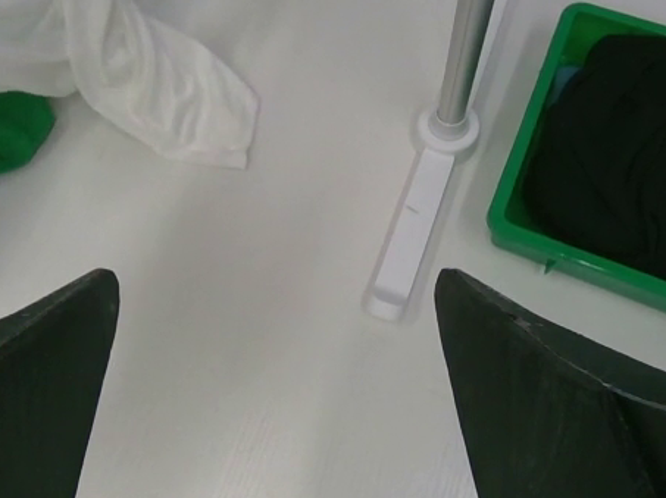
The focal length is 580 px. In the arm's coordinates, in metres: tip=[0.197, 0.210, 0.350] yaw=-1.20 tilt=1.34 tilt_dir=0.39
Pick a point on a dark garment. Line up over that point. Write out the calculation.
Dark garment: pixel (618, 182)
Where the gripper would land: (318, 422)
Gap right in the picture: about 0.228 m
Gap up in the picture: about 0.155 m
Picture right, in the arm's axes = (cos(yaw), sin(yaw)) = (cos(-1.20), sin(-1.20)) = (0.362, -0.932)
Picture up, in the arm's axes = (-sin(yaw), cos(yaw)) = (0.932, 0.362)
Move = gap right * picture right + gap up * picture up = 0.228 * (0.362, -0.932) + 0.155 * (0.932, 0.362) = (0.227, -0.156) m
New position = tip + move = (0.197, 0.210) + (0.227, -0.156) = (0.424, 0.054) m
Length of the move = sqrt(0.227^2 + (-0.156)^2) = 0.275 m
Lined up before the move (within 0.02 m)? 0.275 >= 0.02, so no
